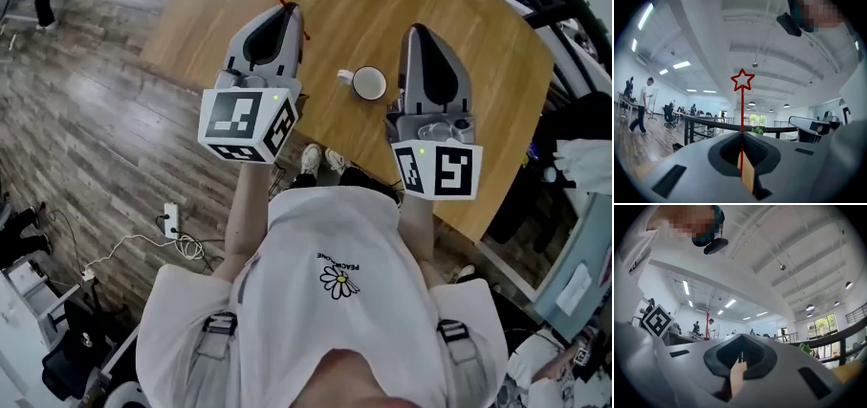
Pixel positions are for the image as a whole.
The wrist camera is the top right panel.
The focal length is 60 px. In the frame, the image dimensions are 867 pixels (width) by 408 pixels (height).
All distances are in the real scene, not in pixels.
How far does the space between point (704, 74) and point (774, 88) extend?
5.445 metres

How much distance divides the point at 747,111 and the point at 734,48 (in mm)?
5845

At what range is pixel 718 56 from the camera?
1.423 m

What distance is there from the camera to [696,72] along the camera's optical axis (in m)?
3.211

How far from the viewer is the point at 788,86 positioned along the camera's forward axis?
152.93 inches

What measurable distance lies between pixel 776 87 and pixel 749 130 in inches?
192.28

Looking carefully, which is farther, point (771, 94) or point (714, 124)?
point (771, 94)

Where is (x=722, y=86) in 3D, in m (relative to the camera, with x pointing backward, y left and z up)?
(-2.268, 0.732, 0.594)

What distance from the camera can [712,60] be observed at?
1206 mm

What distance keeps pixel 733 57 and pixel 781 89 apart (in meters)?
4.407

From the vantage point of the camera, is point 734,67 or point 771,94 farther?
point 771,94

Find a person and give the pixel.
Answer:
[641, 105]

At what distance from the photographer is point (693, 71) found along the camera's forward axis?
9.876 ft

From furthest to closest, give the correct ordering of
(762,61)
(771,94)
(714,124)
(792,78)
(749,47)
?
1. (771,94)
2. (792,78)
3. (762,61)
4. (749,47)
5. (714,124)

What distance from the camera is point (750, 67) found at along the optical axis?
3.012 metres

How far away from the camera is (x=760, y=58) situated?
7.701 feet

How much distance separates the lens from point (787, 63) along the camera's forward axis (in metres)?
2.164

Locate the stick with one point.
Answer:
(742, 113)

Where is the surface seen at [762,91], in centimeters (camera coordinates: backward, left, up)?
(-521.6, -194.8, 85.9)
